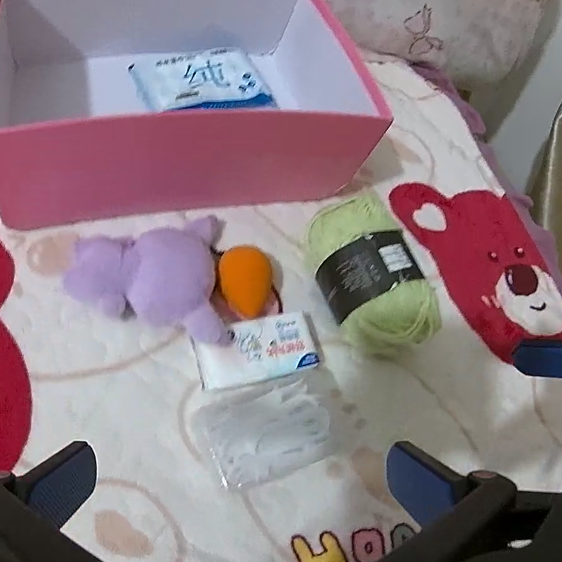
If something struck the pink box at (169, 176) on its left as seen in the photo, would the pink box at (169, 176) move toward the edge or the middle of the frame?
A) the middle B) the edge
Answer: A) the middle
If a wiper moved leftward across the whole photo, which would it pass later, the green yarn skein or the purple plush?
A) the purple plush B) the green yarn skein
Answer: A) the purple plush
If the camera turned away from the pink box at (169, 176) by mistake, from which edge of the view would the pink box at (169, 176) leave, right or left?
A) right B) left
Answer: B) left
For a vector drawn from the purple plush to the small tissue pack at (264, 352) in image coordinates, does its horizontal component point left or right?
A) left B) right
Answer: B) right
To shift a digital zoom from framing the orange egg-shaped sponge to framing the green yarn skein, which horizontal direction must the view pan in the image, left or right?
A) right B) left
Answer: A) right
